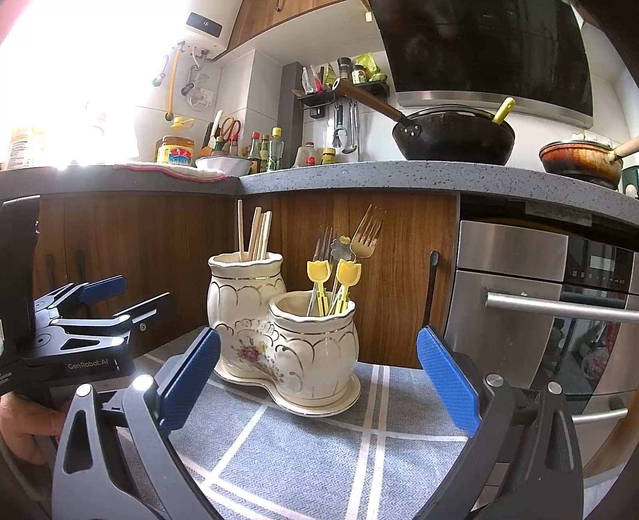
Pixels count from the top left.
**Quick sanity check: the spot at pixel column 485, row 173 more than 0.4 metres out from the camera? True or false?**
false

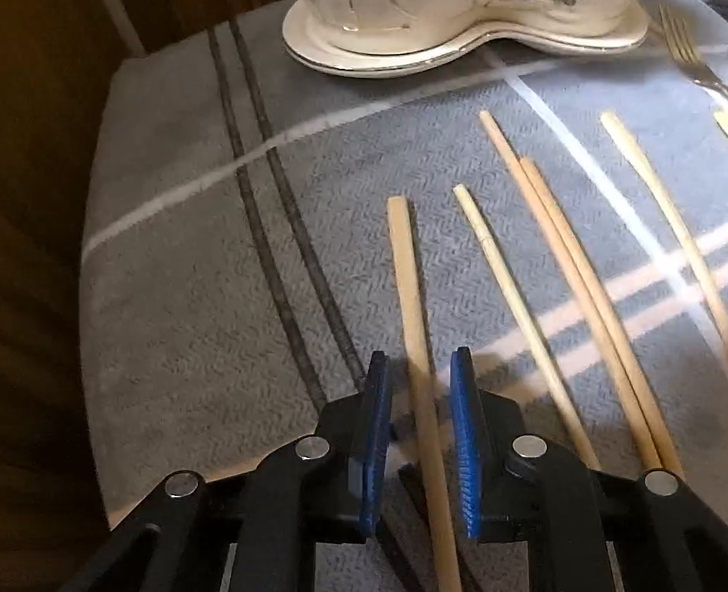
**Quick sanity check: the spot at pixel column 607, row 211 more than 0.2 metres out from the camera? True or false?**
false

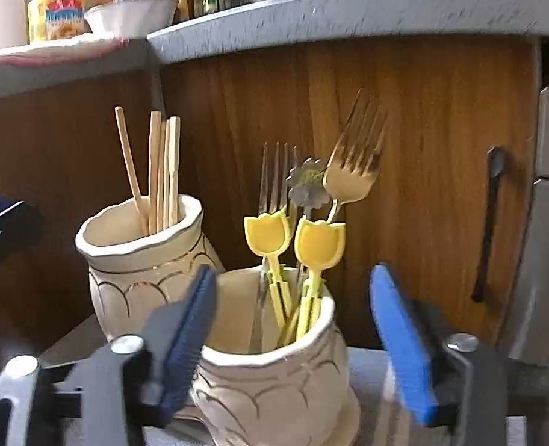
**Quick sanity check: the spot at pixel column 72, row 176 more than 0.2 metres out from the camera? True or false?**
true

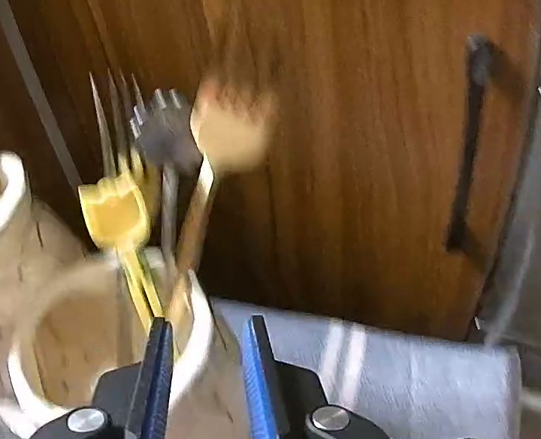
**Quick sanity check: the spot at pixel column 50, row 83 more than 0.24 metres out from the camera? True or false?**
true

